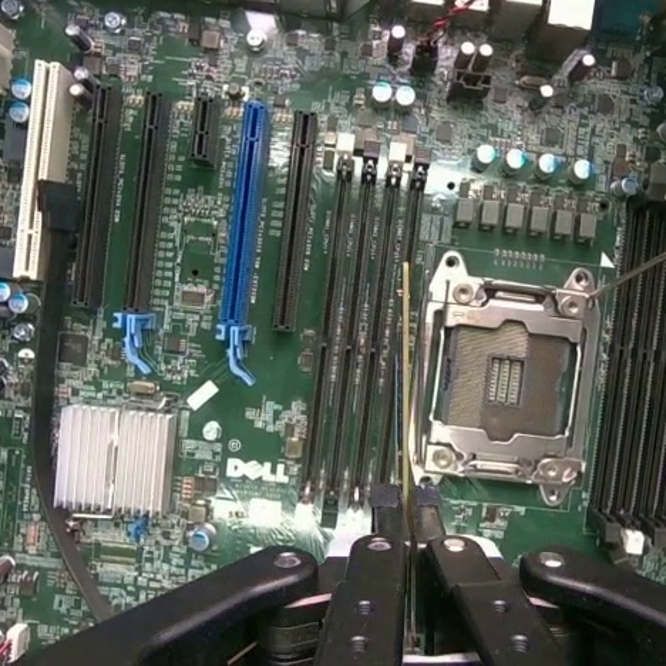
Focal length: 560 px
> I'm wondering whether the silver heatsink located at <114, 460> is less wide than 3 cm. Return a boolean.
false
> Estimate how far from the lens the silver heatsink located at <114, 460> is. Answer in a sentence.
From where the picture was taken, the silver heatsink located at <114, 460> is about 23.1 cm away.
